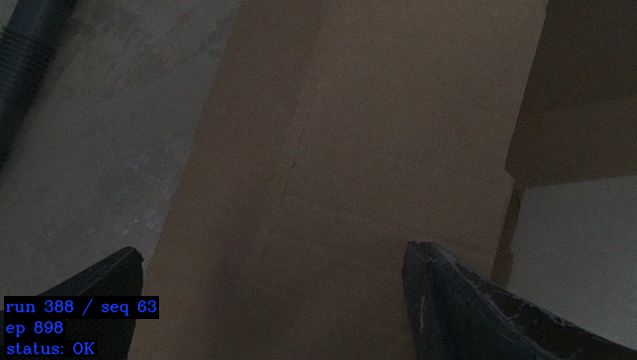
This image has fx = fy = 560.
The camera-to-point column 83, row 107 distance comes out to 0.492 m.
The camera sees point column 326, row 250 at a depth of 0.179 m.
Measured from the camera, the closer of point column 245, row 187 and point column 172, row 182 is point column 245, row 187.
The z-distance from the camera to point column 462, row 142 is 0.172 m.
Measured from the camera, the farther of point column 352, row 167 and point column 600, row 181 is point column 600, row 181.
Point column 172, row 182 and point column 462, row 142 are 0.346 m apart.
